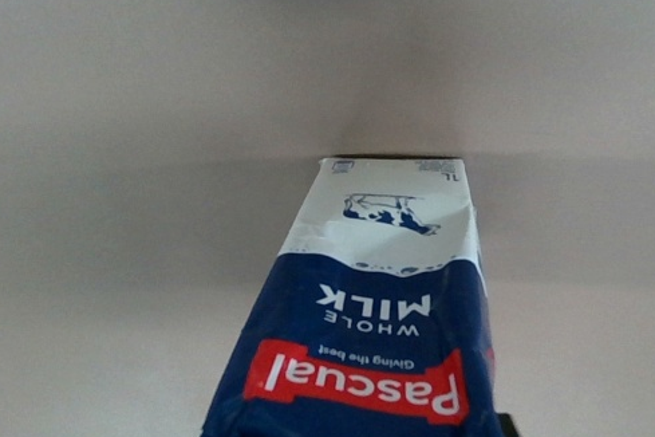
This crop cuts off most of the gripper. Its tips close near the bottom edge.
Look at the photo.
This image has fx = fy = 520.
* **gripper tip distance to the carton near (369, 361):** 3.6 cm.
